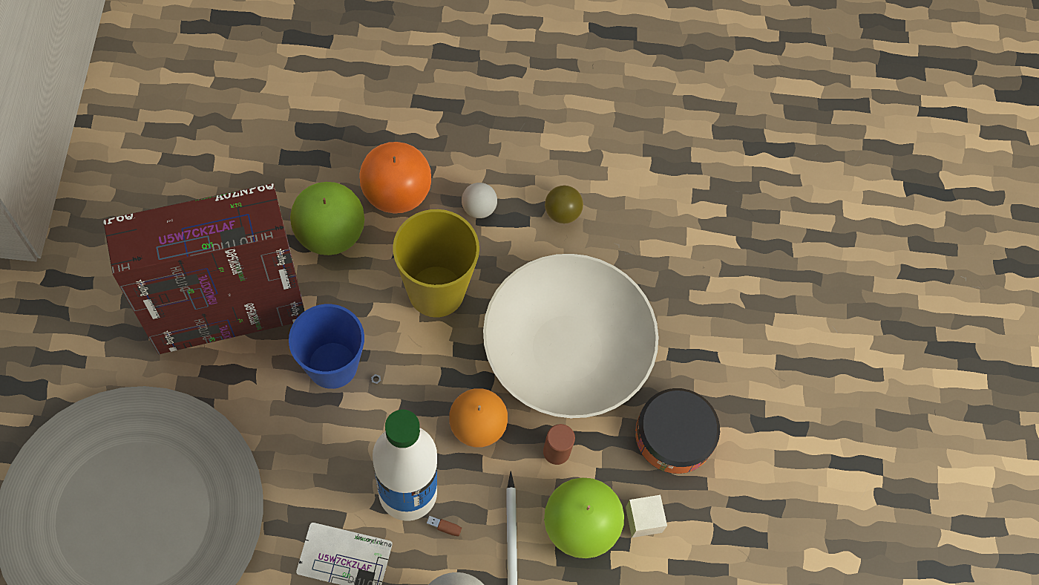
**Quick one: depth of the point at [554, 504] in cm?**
129 cm.

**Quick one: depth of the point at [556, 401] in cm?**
138 cm.

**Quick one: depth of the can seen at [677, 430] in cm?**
136 cm.

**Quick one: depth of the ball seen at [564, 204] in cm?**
144 cm.

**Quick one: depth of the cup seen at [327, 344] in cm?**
140 cm.

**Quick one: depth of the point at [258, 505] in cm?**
132 cm.

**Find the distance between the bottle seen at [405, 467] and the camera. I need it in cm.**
119 cm.

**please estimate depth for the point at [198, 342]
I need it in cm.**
139 cm.

